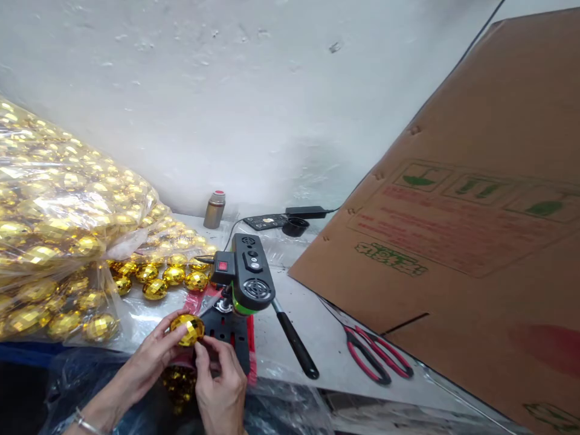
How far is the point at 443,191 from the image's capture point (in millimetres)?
416

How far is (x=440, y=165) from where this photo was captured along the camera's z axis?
40.6 cm

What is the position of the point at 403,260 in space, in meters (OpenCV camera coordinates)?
(0.196, 0.109, 0.477)

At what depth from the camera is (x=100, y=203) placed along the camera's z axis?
0.250m

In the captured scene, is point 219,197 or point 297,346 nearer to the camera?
point 297,346

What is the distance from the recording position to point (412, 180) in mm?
425

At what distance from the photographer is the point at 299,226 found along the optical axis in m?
0.583

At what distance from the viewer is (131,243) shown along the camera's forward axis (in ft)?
0.936

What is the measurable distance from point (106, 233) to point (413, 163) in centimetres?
54.1

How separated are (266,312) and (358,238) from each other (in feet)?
0.998

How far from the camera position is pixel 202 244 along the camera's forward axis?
1.737 feet

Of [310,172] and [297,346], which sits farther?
[310,172]

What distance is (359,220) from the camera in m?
0.478

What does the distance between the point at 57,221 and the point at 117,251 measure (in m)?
0.119

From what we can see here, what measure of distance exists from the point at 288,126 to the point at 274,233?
45.5 centimetres

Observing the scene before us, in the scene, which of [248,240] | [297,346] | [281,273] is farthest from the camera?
[281,273]

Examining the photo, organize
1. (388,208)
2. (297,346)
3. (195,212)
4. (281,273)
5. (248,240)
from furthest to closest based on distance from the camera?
(195,212) > (281,273) > (388,208) > (248,240) > (297,346)

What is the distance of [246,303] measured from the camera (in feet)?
0.765

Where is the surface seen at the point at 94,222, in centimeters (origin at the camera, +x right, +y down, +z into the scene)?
(-30.6, 1.2, 21.5)

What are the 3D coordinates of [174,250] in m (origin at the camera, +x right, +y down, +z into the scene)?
(-0.310, 0.127, 0.462)

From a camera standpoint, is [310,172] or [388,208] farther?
[310,172]

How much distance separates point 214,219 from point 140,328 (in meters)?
0.476

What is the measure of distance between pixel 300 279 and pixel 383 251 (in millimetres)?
223
